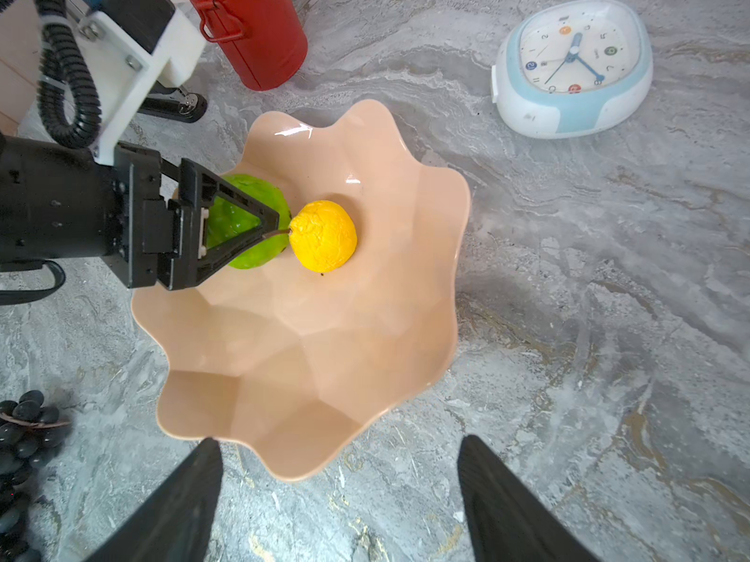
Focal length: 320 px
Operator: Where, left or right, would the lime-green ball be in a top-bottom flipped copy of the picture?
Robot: left
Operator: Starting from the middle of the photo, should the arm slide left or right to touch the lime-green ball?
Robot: left
